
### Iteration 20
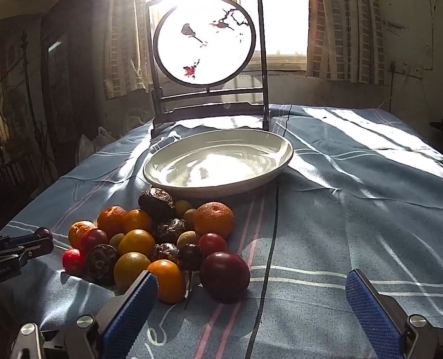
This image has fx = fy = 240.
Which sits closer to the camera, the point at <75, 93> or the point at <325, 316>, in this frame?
point at <325, 316>
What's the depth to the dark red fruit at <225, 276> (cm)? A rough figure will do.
17
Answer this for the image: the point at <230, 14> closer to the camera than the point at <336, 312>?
no
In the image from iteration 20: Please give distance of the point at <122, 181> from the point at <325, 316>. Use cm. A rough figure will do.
41

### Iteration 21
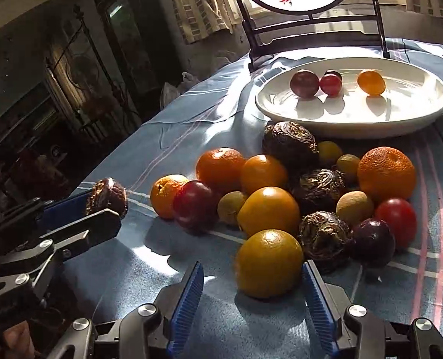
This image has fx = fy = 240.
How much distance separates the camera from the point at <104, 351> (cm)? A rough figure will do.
6
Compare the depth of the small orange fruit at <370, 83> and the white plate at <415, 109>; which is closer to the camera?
white plate
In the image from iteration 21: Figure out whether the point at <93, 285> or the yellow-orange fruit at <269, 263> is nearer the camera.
yellow-orange fruit at <269, 263>
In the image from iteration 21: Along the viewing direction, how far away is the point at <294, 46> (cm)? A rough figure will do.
53
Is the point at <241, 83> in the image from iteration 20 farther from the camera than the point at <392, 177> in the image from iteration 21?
yes
